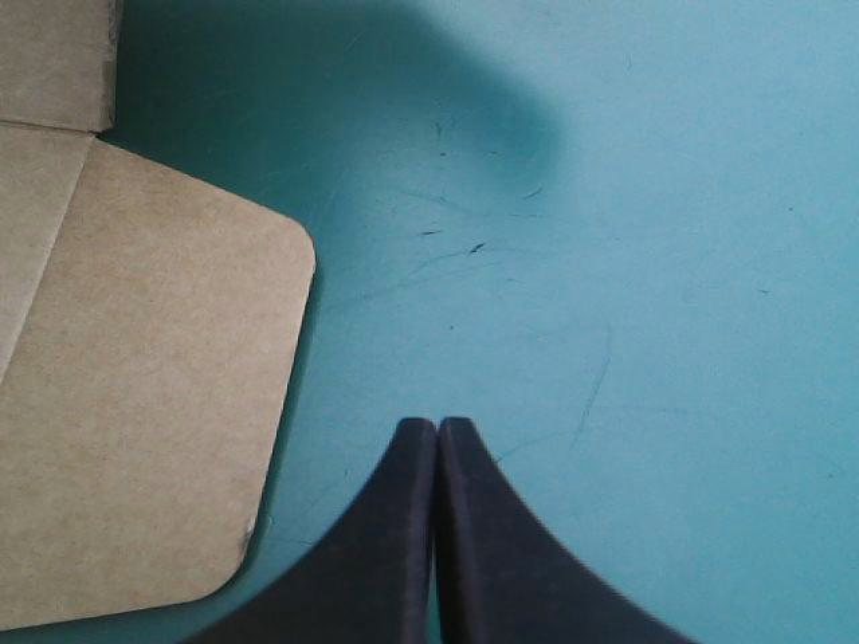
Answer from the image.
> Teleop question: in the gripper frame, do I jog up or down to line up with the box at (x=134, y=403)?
down
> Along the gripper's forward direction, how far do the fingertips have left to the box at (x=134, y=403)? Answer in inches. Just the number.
3.2
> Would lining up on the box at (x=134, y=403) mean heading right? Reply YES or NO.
NO
